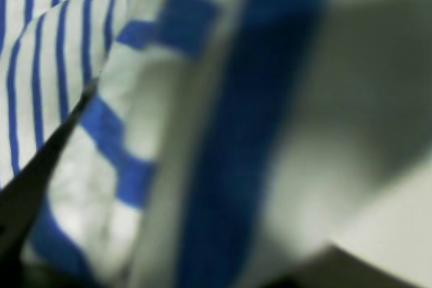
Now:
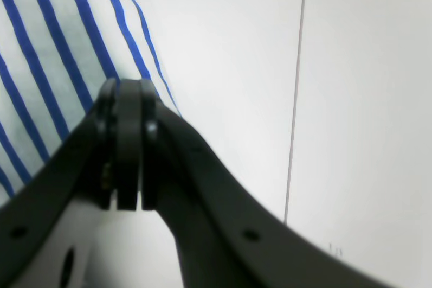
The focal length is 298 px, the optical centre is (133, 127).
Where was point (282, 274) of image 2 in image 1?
on the gripper
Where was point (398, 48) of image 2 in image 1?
out of view
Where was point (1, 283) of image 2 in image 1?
on the gripper
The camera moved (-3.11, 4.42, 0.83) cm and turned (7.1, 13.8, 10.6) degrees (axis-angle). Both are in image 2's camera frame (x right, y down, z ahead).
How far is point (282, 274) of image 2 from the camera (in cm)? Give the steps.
Match in image 1: it moves with the camera, so can't triangulate
Estimated depth ≈ 4.9 cm
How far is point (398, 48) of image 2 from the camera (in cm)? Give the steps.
Match in image 1: out of view, so can't triangulate
Estimated depth ≈ 19.4 cm
